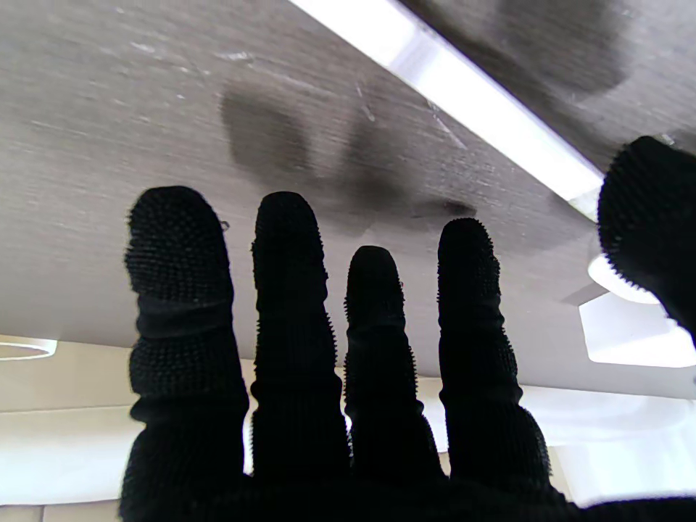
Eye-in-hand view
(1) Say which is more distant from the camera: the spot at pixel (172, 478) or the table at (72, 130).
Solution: The table at (72, 130)
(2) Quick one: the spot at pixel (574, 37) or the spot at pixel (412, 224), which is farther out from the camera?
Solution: The spot at pixel (412, 224)
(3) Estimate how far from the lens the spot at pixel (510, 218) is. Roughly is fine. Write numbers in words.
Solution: Thirteen centimetres
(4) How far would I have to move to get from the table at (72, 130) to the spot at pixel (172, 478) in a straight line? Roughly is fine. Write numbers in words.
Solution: Nine centimetres
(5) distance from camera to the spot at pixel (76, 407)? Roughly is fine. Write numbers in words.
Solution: Thirty-seven centimetres
